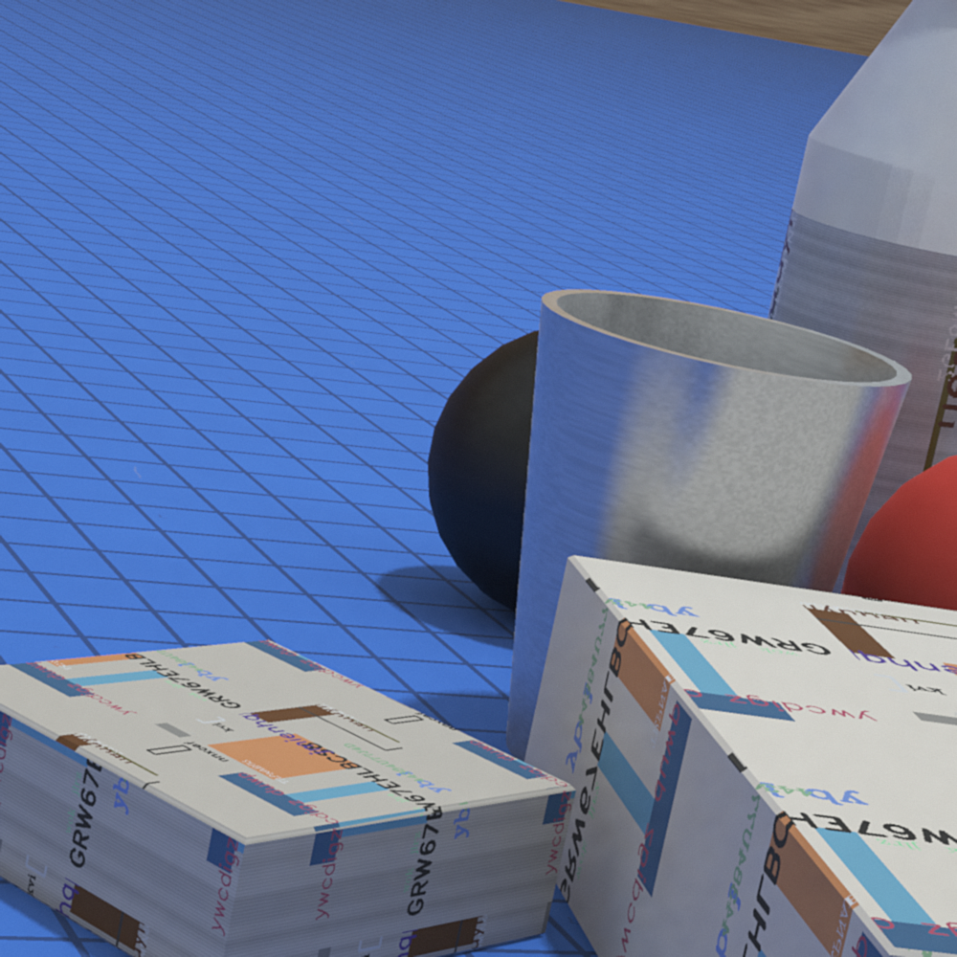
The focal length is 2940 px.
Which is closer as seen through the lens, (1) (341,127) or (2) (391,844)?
(2) (391,844)

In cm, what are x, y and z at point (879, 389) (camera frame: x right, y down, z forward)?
(7.8, -1.7, 57.1)

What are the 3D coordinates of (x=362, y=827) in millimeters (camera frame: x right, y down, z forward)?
(-18, 55, 463)

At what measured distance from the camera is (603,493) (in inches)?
22.54

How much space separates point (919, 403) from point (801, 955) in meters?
0.296

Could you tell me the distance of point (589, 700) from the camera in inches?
20.82

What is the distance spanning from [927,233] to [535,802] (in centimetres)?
23.5

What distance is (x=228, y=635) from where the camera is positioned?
64.7 centimetres

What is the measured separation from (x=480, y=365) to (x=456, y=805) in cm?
23.6

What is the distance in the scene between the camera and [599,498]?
0.573m

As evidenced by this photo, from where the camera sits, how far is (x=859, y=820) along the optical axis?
0.431 meters

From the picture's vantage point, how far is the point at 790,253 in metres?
0.702

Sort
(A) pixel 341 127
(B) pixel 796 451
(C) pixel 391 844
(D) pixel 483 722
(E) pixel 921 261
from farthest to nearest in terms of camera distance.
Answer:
(A) pixel 341 127, (E) pixel 921 261, (D) pixel 483 722, (B) pixel 796 451, (C) pixel 391 844

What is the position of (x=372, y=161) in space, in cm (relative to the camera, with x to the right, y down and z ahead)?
(-5.6, -16.9, 156.9)

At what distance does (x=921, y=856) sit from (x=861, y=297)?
0.283 m

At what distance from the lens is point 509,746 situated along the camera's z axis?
0.607 metres

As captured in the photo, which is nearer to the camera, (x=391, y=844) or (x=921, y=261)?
(x=391, y=844)

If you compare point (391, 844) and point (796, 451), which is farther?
point (796, 451)

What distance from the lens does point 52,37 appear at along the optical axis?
6.146 feet

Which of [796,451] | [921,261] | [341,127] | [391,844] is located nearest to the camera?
[391,844]

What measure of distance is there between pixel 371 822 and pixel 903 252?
0.876 feet

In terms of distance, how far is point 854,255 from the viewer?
68.5 cm

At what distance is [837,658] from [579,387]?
0.085 meters
